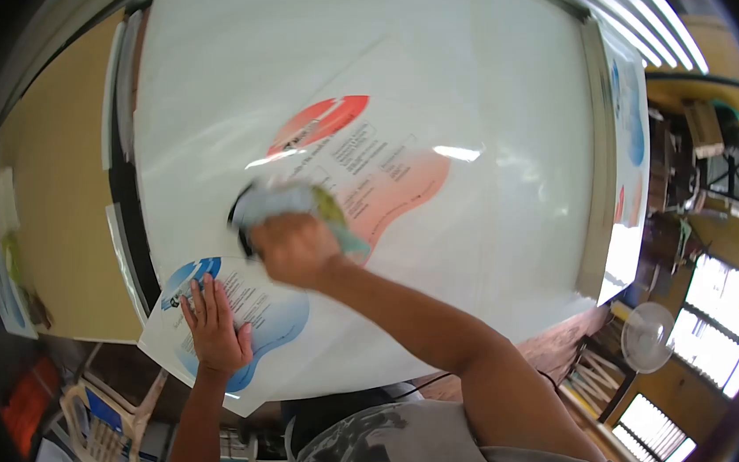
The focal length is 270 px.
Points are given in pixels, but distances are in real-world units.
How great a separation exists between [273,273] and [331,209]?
11.7 cm

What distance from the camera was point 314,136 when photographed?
34.0 cm

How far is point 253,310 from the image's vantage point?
14.97 inches

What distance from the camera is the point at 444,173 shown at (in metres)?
0.394

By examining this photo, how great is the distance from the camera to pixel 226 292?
1.198 feet

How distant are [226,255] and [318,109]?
243mm

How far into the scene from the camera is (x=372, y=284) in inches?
12.64

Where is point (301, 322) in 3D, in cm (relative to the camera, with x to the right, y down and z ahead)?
(-10.9, 14.5, 40.2)

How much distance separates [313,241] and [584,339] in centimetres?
298.6

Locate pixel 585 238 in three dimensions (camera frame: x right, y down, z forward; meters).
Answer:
(0.528, 0.013, 0.504)

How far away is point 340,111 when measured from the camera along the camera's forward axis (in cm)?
34.1

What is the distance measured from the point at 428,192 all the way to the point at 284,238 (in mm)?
218

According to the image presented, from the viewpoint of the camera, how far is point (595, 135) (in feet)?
1.424

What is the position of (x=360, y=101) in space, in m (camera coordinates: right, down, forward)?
(-0.013, -0.179, 0.342)

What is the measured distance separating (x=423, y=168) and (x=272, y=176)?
213 millimetres

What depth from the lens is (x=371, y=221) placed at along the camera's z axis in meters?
0.388

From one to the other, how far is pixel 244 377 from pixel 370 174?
416 millimetres

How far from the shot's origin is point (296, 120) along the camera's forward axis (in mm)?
332
